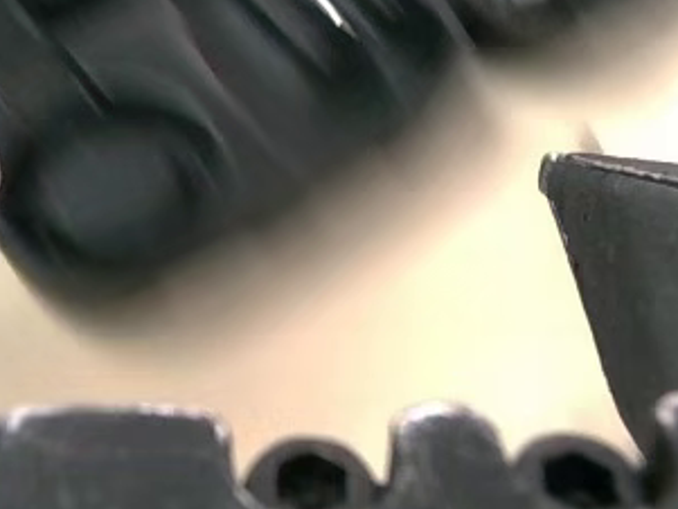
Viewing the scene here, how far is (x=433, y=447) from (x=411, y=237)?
190mm

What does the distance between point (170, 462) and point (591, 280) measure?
6.2cm

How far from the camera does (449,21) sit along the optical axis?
24.7 cm

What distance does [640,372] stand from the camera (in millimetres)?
91

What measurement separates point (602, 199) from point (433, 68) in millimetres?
156

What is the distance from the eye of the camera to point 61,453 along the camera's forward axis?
1.98 inches

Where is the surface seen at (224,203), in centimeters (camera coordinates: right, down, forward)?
(-2.7, -1.2, 21.4)

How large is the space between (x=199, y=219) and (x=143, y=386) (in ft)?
0.137

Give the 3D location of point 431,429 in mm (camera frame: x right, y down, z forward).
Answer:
(5, 10, 55)

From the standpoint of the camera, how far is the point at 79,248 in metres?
0.209

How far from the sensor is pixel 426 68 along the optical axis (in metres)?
0.247

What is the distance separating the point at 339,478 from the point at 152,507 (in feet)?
0.040

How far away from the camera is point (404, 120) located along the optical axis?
0.790 ft

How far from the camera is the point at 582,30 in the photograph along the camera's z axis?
278 mm

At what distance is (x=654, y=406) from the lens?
0.290ft

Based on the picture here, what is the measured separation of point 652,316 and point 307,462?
45mm

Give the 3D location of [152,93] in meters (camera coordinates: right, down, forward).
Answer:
(-0.049, -0.043, 0.232)

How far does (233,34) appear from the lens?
0.822ft
